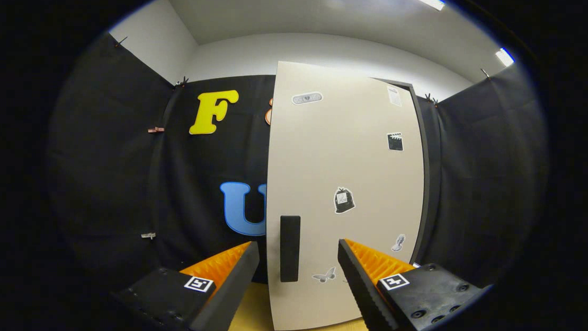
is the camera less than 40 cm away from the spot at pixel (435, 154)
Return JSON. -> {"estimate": false}
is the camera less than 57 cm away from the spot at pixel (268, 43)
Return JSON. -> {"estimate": false}
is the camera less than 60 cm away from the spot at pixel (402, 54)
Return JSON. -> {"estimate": false}
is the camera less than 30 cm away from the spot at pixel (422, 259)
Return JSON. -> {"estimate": false}
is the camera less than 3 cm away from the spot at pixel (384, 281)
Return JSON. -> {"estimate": false}
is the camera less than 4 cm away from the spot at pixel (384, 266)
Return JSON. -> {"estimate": false}
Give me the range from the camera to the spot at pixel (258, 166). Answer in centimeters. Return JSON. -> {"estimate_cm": 84.2}
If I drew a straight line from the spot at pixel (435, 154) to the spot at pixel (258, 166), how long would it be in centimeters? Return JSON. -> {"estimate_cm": 115.3}
